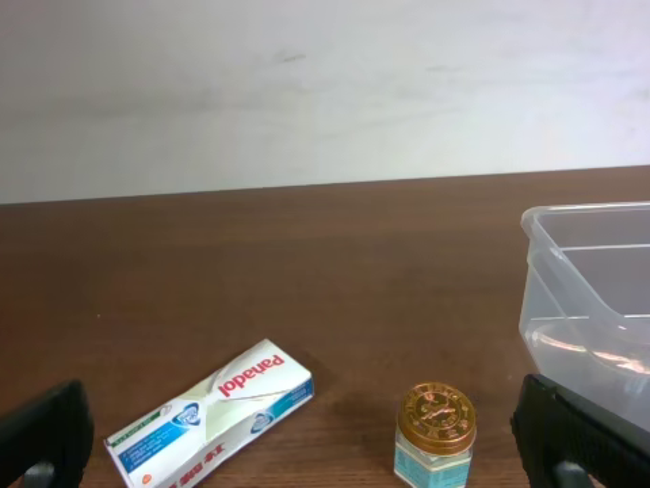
A crop window starts centred on the image; to move it farther from the container at [633, 339], should it slide left or right?
left
If the camera rolled a full turn around its lens axis, which side of the image would the container at [633, 339] be on, left or right?
right
